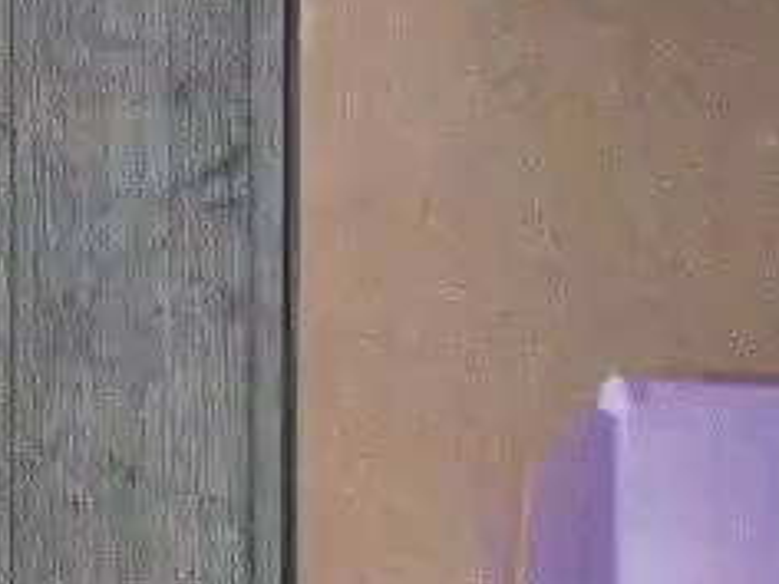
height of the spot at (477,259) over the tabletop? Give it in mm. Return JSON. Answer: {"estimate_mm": 0}
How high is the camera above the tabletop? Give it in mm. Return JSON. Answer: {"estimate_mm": 314}
